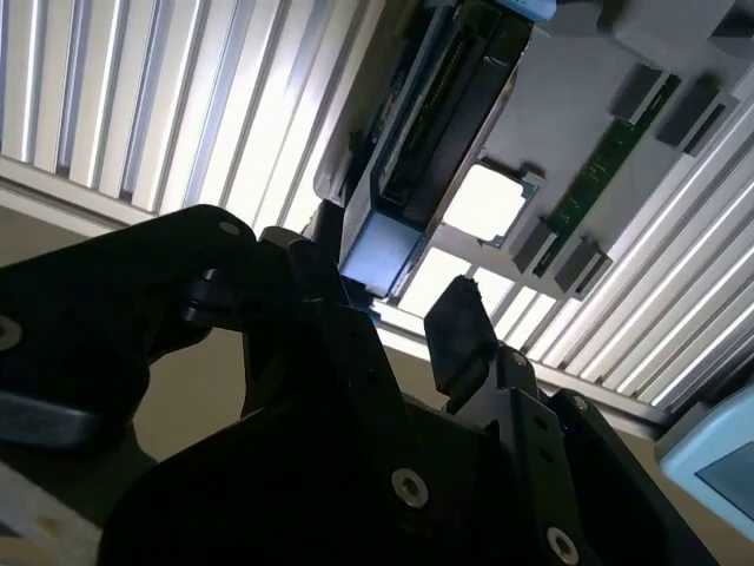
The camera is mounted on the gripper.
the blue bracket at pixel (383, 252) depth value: 16 centimeters
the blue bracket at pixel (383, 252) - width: 2 centimeters
